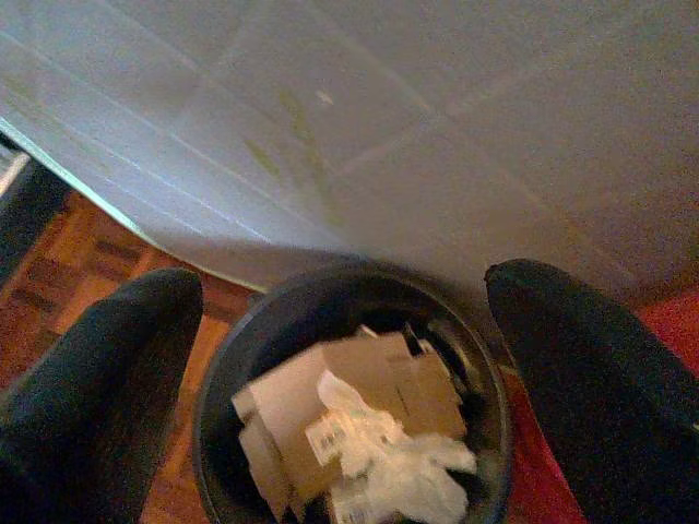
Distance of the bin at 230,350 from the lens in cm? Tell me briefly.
The bin at 230,350 sits about 45.5 centimeters away.

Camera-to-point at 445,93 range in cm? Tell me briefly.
About 20.1 centimeters.

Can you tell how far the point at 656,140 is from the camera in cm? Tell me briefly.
Estimated at 18.8 centimeters.

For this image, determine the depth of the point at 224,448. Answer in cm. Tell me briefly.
It's about 43.8 centimeters away.

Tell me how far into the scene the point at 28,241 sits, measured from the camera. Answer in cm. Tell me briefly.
Close to 91.2 centimeters.

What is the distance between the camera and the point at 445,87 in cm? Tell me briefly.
It's roughly 19.8 centimeters from the lens.

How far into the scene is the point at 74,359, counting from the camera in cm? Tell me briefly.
About 6.5 centimeters from the camera.

